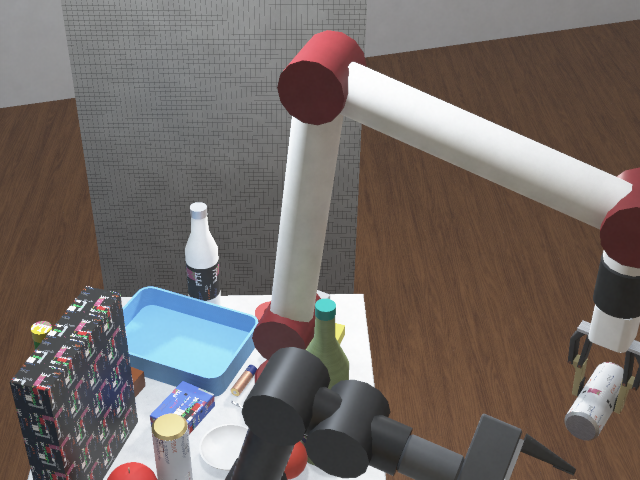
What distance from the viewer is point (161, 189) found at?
6.725 ft

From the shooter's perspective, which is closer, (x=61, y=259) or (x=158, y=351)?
(x=158, y=351)

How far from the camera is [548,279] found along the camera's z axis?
3376 mm

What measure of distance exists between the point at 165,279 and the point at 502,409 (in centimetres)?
119.7

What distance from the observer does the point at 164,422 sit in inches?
55.20

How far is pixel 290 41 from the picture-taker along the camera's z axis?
186.2cm

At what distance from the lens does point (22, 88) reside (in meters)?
4.324

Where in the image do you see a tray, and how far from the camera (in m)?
(187, 339), 1.745 m

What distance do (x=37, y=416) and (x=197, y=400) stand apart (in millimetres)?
344

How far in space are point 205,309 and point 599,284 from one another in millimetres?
764

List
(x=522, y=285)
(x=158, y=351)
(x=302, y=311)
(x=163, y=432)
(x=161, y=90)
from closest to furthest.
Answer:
1. (x=163, y=432)
2. (x=302, y=311)
3. (x=158, y=351)
4. (x=161, y=90)
5. (x=522, y=285)

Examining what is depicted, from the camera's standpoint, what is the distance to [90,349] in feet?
4.449

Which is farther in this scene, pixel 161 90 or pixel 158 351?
pixel 161 90

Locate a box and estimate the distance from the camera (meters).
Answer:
(78, 392), 1.343 meters

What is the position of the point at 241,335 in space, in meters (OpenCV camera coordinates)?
(-0.145, 0.176, 1.756)

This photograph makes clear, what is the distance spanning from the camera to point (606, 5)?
5160 millimetres

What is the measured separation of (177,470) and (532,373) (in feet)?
5.898

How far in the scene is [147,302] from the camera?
1816mm

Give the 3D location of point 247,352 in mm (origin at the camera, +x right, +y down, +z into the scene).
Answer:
(-129, 201, 1701)
